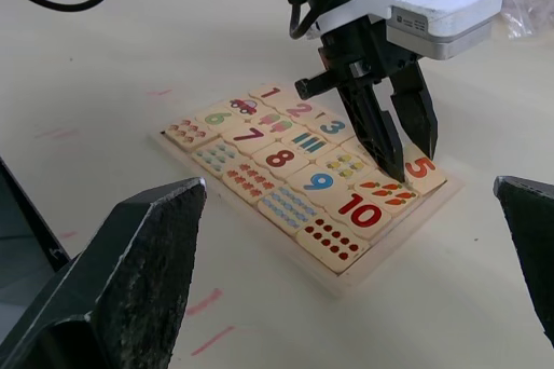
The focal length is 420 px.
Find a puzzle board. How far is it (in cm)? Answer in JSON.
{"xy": [285, 159], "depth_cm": 30.3}
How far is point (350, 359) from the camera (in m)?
0.20
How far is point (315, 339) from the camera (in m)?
0.20
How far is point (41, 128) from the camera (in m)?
0.33
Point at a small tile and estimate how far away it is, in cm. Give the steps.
Location: (326, 237)
Opposite edges: (309, 224), (355, 261)
Span in pixels = √((355 − 309)² + (261 − 224)²) = 59 px
Physical span ≈ 3.6 cm
Depth = focal length × physical span / span in pixels = 420 × 3.6 / 59 = 25.6 cm
